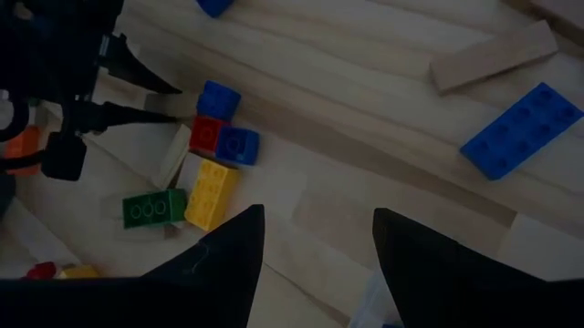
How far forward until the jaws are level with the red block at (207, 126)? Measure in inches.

7.4 in

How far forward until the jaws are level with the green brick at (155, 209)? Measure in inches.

6.2 in

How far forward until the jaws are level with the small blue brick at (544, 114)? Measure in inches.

3.8 in

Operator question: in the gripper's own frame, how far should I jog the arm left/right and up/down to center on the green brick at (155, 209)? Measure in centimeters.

Left by 14.5 cm / down by 8.5 cm

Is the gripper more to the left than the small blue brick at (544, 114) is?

Yes

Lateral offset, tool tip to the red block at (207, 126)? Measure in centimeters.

Left by 9.5 cm

